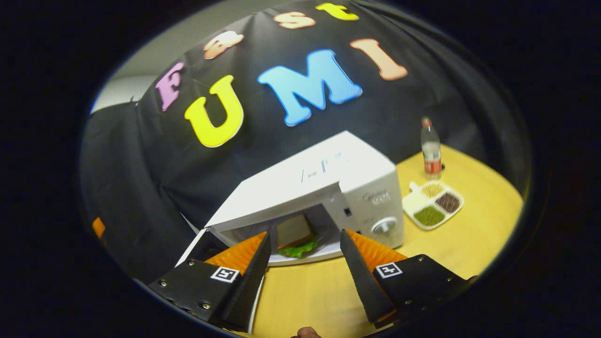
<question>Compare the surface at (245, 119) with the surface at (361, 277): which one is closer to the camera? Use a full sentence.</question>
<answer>Of the two, the surface at (245, 119) and the surface at (361, 277), the one nearest the camera is the surface at (361, 277).</answer>
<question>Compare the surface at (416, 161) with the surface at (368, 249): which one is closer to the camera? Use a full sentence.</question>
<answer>Of the two, the surface at (416, 161) and the surface at (368, 249), the one nearest the camera is the surface at (368, 249).</answer>
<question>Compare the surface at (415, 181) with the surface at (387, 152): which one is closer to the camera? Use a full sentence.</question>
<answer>Of the two, the surface at (415, 181) and the surface at (387, 152), the one nearest the camera is the surface at (415, 181).</answer>
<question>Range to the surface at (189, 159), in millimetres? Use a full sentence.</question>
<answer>Relative to the camera, the surface at (189, 159) sits at a depth of 586 mm.</answer>
